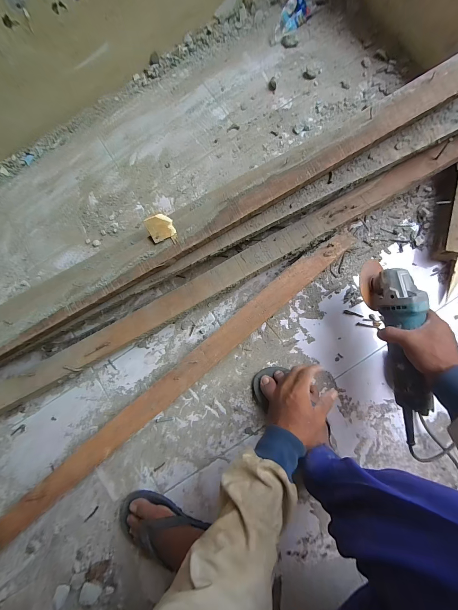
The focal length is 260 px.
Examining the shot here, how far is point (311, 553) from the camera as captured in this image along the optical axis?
518mm

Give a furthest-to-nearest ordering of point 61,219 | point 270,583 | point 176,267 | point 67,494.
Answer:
point 61,219, point 67,494, point 176,267, point 270,583

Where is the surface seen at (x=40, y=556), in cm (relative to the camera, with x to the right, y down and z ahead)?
(-39.2, 52.4, 54.6)

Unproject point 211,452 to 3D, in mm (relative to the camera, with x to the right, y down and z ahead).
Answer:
(-37, 313, 557)

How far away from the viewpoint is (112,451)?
54.1cm

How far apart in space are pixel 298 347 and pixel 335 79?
65.7cm

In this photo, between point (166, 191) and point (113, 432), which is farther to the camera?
point (166, 191)

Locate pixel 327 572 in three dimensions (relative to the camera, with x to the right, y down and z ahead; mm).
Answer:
(186, 503, 494)

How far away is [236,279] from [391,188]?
0.36m

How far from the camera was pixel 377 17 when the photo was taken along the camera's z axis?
63.6 centimetres

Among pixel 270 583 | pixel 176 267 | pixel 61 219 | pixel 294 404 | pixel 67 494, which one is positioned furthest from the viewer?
pixel 61 219

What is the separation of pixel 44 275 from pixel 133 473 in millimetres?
502

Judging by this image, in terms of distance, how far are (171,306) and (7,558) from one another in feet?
2.07

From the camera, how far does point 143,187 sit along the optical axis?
2.107 feet

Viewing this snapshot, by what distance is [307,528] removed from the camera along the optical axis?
527mm

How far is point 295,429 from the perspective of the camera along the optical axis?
0.40 metres

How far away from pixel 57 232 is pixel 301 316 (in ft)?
2.02

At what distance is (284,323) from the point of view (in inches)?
22.88

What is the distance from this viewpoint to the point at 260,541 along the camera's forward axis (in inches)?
11.86

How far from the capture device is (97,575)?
0.53 metres

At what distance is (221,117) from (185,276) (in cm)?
40.9

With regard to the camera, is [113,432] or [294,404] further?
[113,432]

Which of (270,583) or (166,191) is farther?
(166,191)
